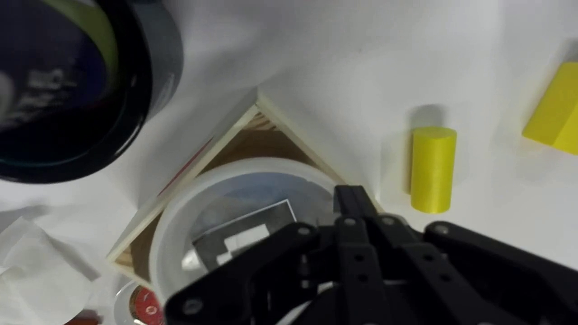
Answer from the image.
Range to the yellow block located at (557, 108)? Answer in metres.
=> 0.243 m
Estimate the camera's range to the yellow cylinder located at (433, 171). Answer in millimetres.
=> 244 mm
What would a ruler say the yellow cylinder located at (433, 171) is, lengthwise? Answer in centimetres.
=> 6.6 cm
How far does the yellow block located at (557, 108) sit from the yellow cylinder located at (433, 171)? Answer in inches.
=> 4.0 in
